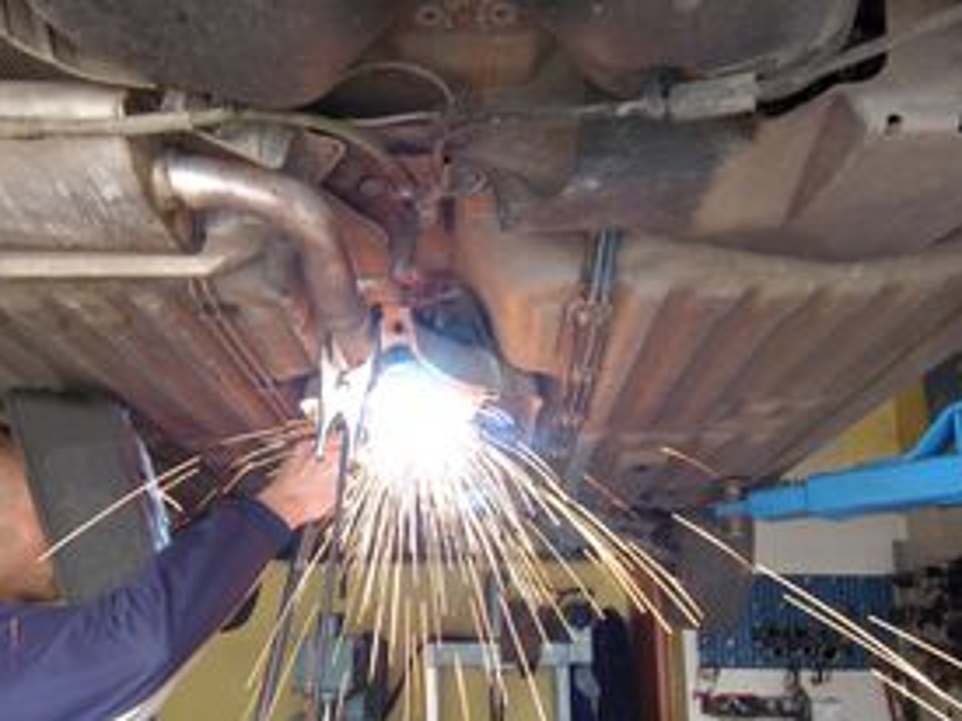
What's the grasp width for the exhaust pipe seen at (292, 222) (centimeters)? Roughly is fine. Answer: Around 6 centimeters, I'd say.
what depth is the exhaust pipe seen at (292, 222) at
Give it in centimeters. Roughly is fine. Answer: Approximately 127 centimeters.
